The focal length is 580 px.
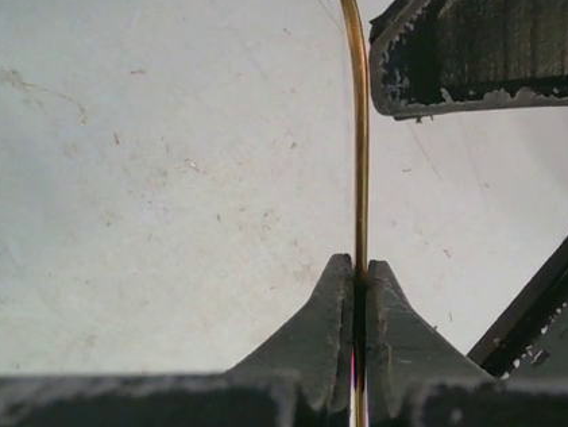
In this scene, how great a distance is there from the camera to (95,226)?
0.953 feet

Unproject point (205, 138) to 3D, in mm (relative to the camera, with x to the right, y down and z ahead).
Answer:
(-40, -40, 316)

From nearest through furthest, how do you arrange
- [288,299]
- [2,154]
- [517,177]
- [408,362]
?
[408,362] < [2,154] < [288,299] < [517,177]

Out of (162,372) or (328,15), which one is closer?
(162,372)

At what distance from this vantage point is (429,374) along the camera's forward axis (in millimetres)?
76

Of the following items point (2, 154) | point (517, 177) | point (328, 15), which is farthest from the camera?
point (517, 177)

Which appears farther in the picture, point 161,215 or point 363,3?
point 363,3

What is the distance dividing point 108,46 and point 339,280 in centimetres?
22.9

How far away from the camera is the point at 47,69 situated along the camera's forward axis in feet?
0.97

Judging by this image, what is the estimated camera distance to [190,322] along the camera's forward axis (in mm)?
298

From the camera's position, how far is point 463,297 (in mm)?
358

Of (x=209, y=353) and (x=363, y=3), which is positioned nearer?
(x=209, y=353)

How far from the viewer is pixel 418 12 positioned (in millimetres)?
93

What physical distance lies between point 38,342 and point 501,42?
24.6cm

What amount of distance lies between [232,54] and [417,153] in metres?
0.13

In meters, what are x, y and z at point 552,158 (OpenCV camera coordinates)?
(0.200, -0.041, 0.406)

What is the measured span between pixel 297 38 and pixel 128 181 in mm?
130

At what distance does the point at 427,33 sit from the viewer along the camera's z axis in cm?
9.4

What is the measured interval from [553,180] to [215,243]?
0.26m

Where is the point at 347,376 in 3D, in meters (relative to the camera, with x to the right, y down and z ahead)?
(0.009, 0.022, 0.078)

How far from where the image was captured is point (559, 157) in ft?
1.34

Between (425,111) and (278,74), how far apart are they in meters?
0.25

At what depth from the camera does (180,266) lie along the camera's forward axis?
301mm
